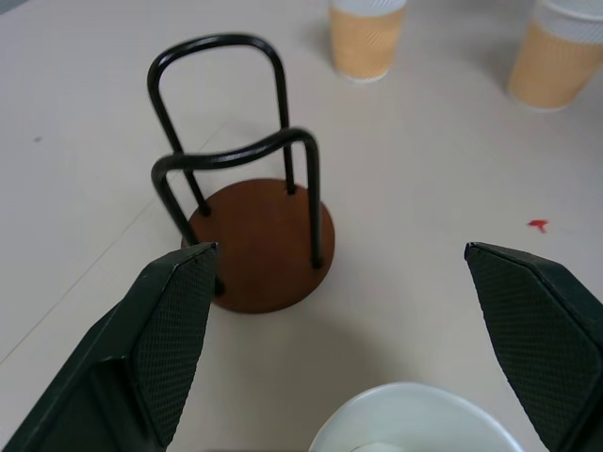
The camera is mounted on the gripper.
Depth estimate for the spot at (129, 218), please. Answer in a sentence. The spot at (129, 218) appears at a camera distance of 28.2 centimeters.
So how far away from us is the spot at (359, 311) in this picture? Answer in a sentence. Measured from the camera, the spot at (359, 311) is 22.6 centimeters away.
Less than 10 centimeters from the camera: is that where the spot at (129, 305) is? Yes
